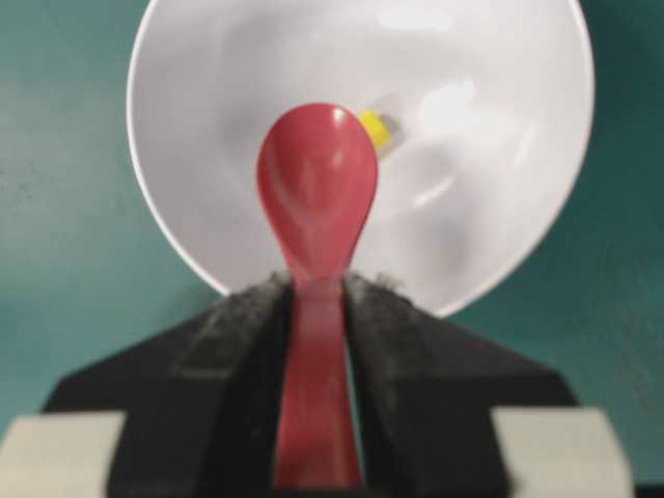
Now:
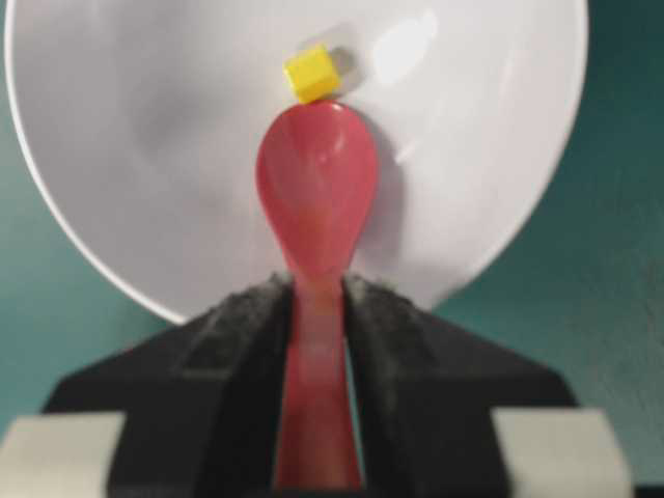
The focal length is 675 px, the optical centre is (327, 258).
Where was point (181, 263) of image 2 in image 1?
[241, 259]
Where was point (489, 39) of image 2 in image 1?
[508, 114]
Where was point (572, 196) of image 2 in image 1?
[565, 253]
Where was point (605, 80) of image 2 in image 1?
[598, 161]
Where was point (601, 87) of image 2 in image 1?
[594, 166]
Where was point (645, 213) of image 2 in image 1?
[625, 273]
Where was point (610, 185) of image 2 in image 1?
[597, 247]
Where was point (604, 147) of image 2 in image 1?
[594, 215]
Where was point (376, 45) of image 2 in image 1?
[415, 111]
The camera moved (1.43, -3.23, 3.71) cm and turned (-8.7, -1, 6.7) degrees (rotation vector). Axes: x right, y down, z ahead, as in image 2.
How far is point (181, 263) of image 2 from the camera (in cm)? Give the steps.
Same point in image 1: (241, 259)
Lens distortion: small
With the camera's turn undone = (241, 259) rotated by (8.7, 1, -6.7) degrees = (247, 166)
Shift in y = 166 - 263 = -97 px
Pixels from centre = 166 - 258 = -92 px
Depth = (focal length · move down - pixels from centre · move ahead) / shift = (675 · (-3.23) - (-92) · 3.71) / (-97) = (-2180.25 - (-341.32)) / (-97) = -1838.93 / (-97) = 19.0 cm
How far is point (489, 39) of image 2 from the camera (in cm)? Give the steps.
Same point in image 1: (508, 114)
Lens distortion: small
With the camera's turn undone = (508, 114) rotated by (8.7, 1, -6.7) degrees = (505, -21)
Shift in y = -21 - 39 = -60 px
Pixels from centre = -21 - 258 = -279 px
Depth = (focal length · move down - pixels from centre · move ahead) / shift = (675 · (-3.23) - (-279) · 3.71) / (-60) = (-2180.25 - (-1035.09)) / (-60) = -1145.16 / (-60) = 19.1 cm
